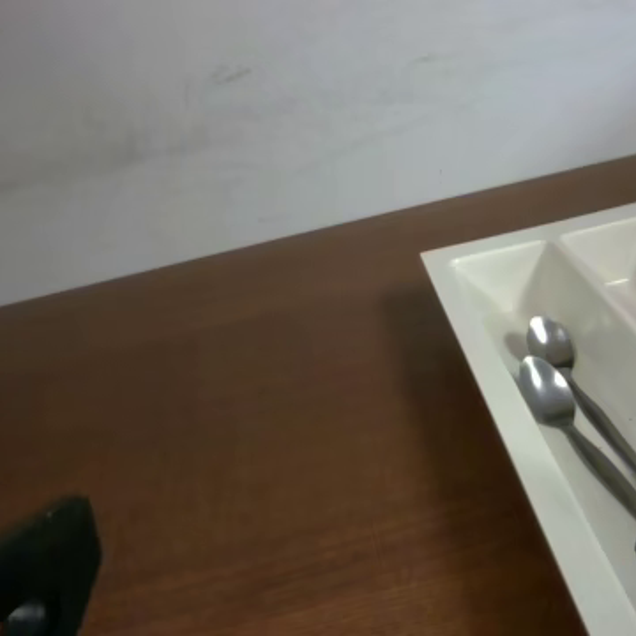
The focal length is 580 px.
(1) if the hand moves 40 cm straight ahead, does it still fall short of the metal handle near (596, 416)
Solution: no
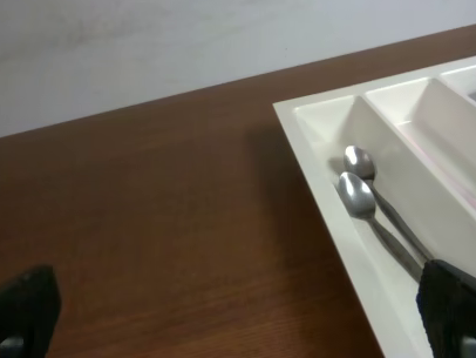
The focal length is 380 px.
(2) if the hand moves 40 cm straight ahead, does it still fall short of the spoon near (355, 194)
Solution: no
